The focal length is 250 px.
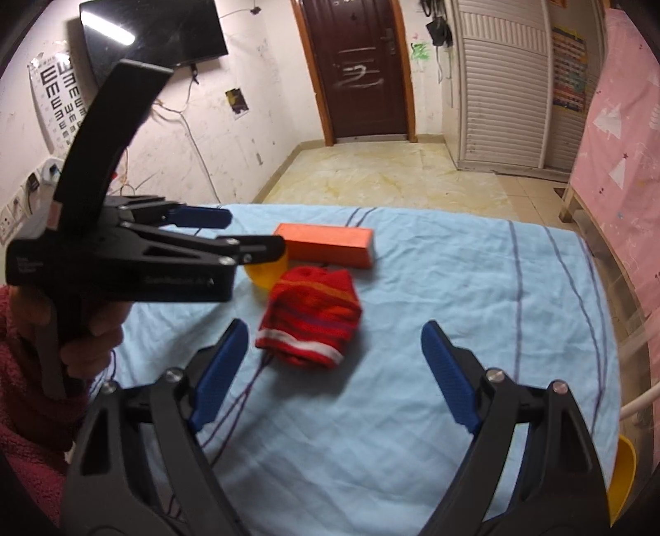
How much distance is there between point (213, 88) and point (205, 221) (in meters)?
1.543

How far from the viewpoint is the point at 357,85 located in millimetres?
1923

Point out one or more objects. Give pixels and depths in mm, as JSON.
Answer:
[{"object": "red knit sock", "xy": [312, 324], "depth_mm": 162}]

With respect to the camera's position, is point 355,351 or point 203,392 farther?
point 355,351

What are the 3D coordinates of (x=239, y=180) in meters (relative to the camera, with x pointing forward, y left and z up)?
(1.562, 0.633, 0.534)

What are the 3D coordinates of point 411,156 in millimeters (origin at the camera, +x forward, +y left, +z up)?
(1949, -652, 874)

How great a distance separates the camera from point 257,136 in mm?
1720

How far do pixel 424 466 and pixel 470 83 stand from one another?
6.135 feet

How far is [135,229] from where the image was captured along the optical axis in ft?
0.318

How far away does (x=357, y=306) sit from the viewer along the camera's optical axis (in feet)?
0.531

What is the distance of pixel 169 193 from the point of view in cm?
101.2

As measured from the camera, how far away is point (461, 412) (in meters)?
0.068

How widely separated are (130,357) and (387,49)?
8.184 feet

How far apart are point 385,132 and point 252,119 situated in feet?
4.170

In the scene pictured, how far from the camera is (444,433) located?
4.38 inches

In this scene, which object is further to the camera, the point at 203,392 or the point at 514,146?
the point at 514,146

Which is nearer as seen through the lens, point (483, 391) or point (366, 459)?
point (483, 391)

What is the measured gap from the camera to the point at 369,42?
1.595 metres
